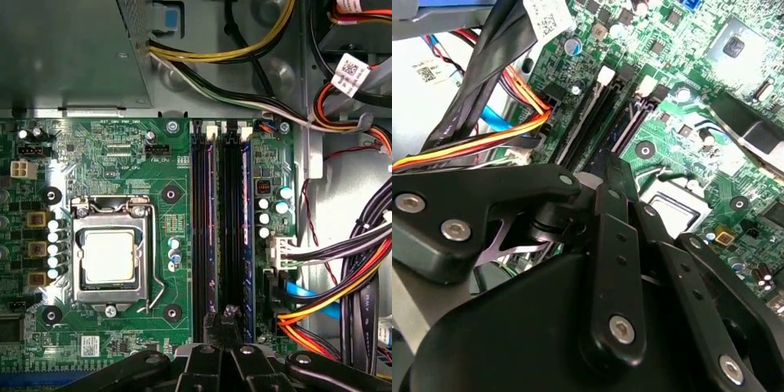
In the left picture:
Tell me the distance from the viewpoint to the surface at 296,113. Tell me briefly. 20.2 centimetres, roughly.
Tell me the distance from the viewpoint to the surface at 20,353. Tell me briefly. 20.0 centimetres, roughly.
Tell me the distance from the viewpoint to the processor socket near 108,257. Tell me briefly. 19.9 centimetres, roughly.
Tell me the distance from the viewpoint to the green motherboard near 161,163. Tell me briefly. 20.9 centimetres, roughly.
